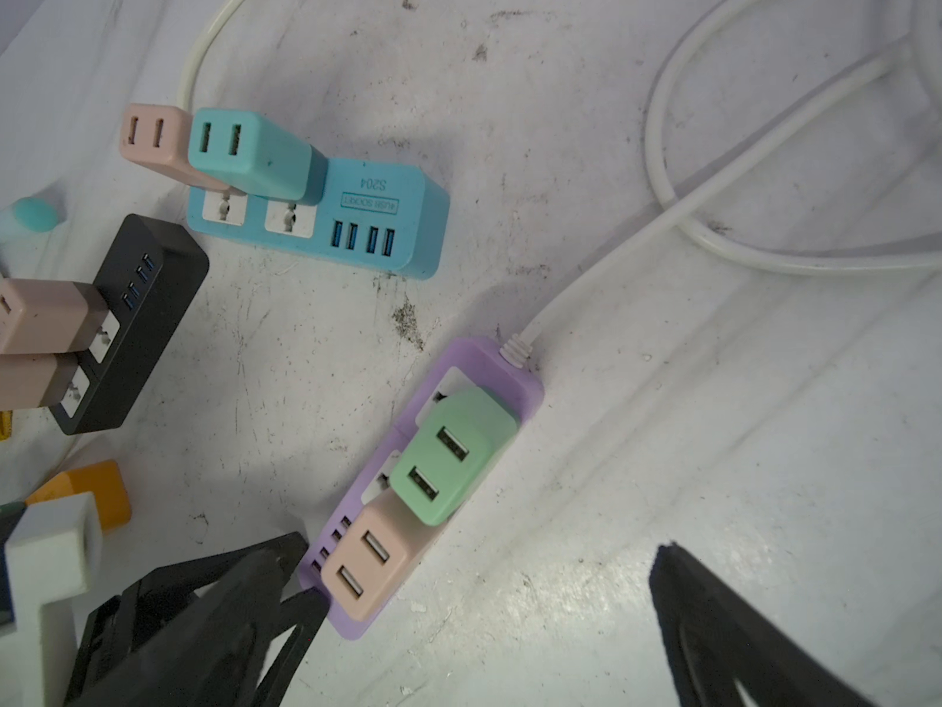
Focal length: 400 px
The gap between the jaw tips and the green plug located at (457, 455) is about 2.6 inches.
